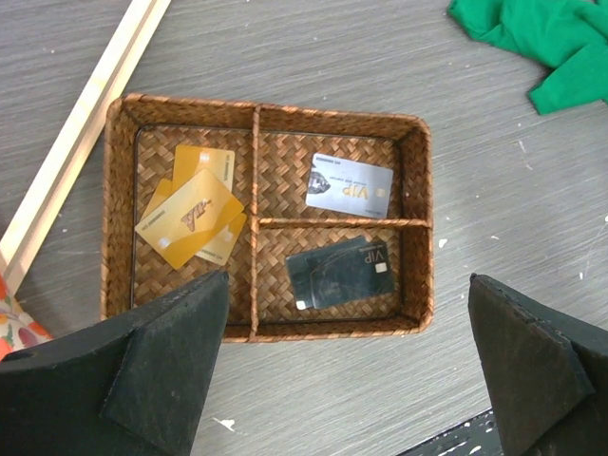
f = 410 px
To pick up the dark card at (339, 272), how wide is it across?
2.1 inches
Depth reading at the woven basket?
13.6 inches
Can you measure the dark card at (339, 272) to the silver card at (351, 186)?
3.5 inches
